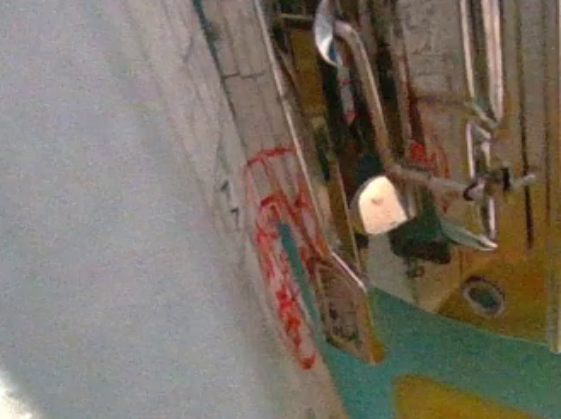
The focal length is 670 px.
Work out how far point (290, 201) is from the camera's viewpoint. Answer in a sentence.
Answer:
Point (290, 201) appears at a camera distance of 3.0 inches.
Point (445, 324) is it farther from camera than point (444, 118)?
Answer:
yes
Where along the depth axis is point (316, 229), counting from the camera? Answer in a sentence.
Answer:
By my estimate, point (316, 229) is 3.1 inches from the camera.
